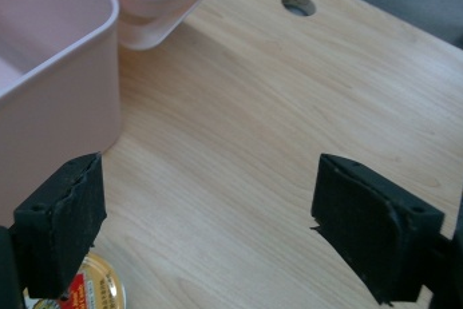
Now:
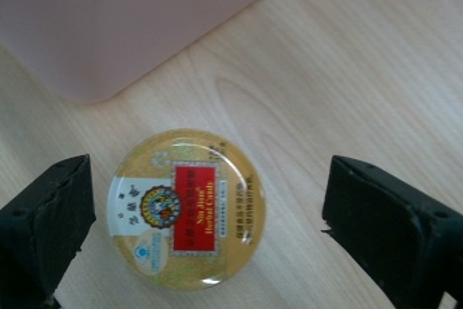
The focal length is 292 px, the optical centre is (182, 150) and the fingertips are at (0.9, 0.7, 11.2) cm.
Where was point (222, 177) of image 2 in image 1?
[89, 278]
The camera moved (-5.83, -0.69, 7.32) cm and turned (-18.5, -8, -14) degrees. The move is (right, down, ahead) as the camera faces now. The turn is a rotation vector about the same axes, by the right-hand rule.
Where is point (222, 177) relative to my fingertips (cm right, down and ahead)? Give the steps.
Same point in image 1: (89, 278)
Lens distortion: small
Without the rotation = (89, 278) rotated by (18.5, 8, 14) degrees = (123, 156)
Shift in x = 123 - 222 = -99 px
Pixels from centre = 123 - 182 = -59 px
Depth = (focal length × move right - pixels from centre × move ahead) / shift = (292 × (-5.83) - (-59) × 7.32) / (-99) = (-1702.36 - (-431.88)) / (-99) = -1270.48 / (-99) = 12.8 cm
Right of the camera = (x - centre x) × depth / focal length = (222 - 182) × 12.8 / 292 = 1.8 cm
Down from the camera = (y - centre y) × depth / focal length = (177 - 150) × 12.8 / 292 = 1.2 cm
Offset = (right, down, depth) - fingertips = (1.8, 1.2, 12.8) - (0.9, 0.7, 11.2) = (0.9, 0.5, 1.6) cm
Between the fingers? maybe
